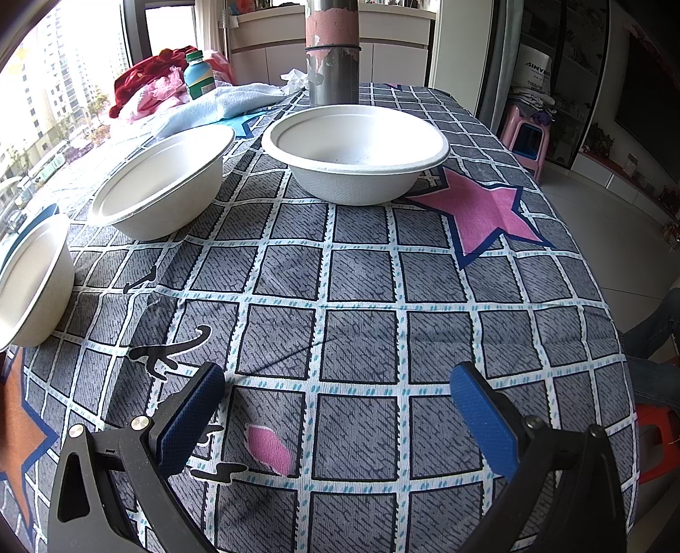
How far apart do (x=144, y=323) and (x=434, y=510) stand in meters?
0.17

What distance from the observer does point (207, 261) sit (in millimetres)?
149

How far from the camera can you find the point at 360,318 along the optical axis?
12.7 cm

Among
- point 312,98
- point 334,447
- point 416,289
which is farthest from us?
point 312,98

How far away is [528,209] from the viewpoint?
0.610ft

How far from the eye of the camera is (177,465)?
2.29 inches

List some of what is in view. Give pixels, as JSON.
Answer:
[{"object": "worn metal cylinder", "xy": [333, 48]}]

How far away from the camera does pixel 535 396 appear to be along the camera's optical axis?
0.10m

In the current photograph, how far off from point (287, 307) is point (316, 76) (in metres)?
0.31

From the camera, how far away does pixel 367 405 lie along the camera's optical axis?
0.10 meters

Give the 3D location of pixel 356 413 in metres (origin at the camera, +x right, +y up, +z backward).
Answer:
(0.007, -0.056, -0.100)

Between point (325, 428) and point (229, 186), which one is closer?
point (325, 428)

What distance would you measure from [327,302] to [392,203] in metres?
0.09

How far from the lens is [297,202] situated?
0.602 ft

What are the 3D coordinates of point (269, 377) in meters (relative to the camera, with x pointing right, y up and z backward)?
(-0.031, -0.044, -0.109)

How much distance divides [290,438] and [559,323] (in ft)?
0.53

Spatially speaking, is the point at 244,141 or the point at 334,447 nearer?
the point at 334,447

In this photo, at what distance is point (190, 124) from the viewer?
320 mm
